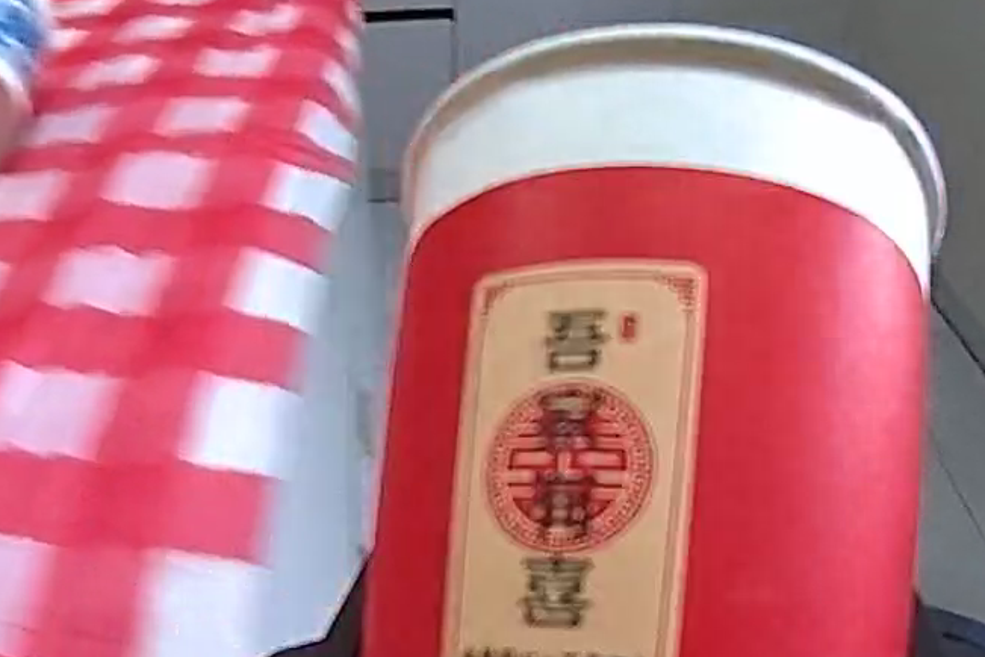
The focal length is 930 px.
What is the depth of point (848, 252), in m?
0.089
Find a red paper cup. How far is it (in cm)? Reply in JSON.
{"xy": [639, 583], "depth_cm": 7.5}
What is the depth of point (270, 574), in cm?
18.0
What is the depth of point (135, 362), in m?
0.223
